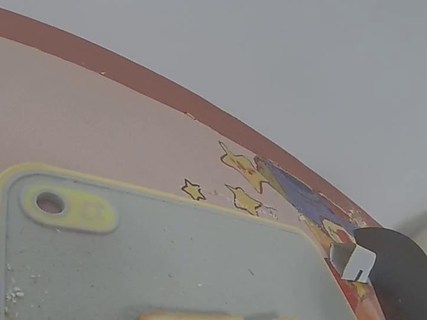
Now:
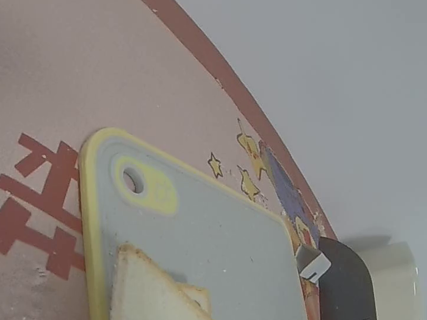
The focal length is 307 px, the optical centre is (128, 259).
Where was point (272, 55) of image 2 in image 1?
[236, 71]
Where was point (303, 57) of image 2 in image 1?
[266, 60]
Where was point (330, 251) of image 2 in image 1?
[370, 241]
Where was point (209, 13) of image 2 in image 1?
[161, 57]
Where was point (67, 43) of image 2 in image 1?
[1, 122]
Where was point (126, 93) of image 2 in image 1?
[69, 149]
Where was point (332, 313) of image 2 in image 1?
[394, 307]
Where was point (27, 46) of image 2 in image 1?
out of view
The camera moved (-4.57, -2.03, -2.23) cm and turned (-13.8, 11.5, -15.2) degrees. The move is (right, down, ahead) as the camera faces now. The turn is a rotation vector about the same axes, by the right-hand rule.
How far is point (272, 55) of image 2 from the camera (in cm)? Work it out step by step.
In image 1: (236, 71)
Lens distortion: too large to triangulate
Depth by eye ≈ 34.7 cm
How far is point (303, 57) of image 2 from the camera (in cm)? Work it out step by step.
In image 1: (266, 60)
Lens distortion: too large to triangulate
Depth by eye ≈ 33.9 cm
